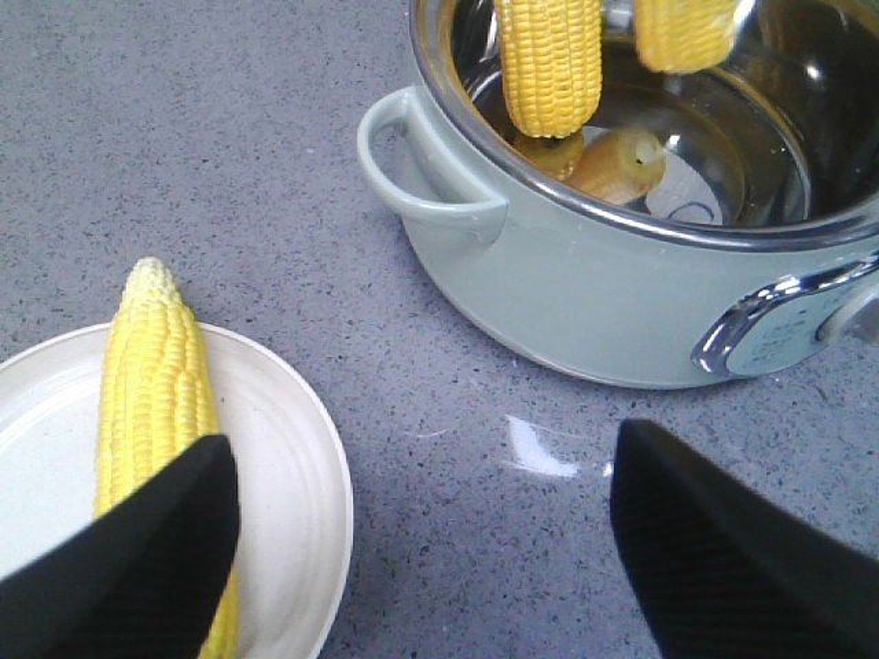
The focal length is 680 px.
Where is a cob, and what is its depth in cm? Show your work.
Position in the image: (551, 37)
Edges: (501, 68), (600, 68)
Apparent span = 600 - 501 = 99 px
Real span ~ 4.9 cm
Distance = focal length * real span / apparent span = 680 * 4.9 / 99 = 33.7 cm
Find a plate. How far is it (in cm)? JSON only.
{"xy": [294, 479], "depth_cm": 30.7}
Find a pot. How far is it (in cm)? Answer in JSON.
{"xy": [718, 280], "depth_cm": 24.7}
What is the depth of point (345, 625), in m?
0.289
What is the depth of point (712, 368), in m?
0.288
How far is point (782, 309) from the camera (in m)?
0.254
